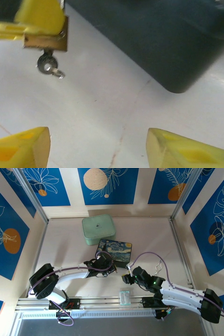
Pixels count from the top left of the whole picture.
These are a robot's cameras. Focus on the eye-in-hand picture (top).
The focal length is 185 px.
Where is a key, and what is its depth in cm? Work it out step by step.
Position in the image: (46, 64)
Edge pixels: (39, 70), (57, 61)
Size in the image = √((57 − 39)² + (70 − 61)²) = 20 px
Actual size ≈ 1.4 cm
Distance from the camera = focal length × actual size / size in the image = 185 × 1.4 / 20 = 12.9 cm
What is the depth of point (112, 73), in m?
0.181
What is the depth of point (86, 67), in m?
0.188
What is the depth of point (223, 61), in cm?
16.6
